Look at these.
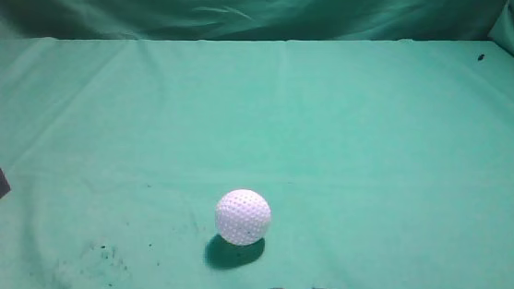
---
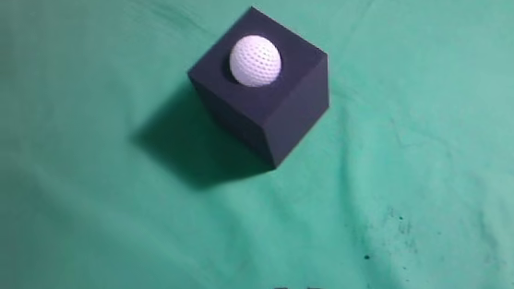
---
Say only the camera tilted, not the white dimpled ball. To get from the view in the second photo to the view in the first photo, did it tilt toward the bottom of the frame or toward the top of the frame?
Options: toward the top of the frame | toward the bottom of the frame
toward the top of the frame
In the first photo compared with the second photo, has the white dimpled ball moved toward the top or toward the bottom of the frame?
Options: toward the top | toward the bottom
toward the bottom
